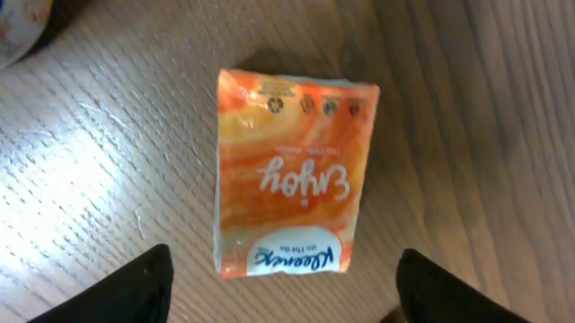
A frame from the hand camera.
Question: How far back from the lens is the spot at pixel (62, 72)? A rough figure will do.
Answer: About 4 inches.

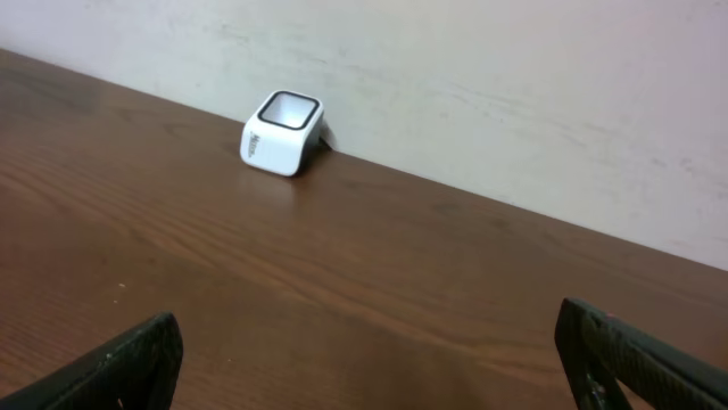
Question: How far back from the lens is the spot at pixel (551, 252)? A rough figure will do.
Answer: About 19 inches.

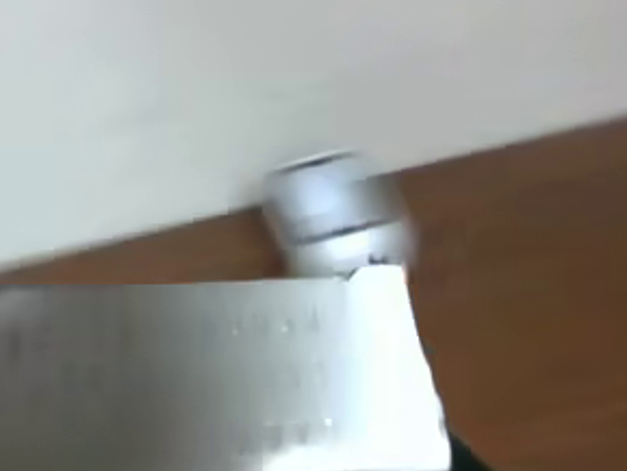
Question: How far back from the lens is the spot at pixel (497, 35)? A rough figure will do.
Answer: About 29 inches.

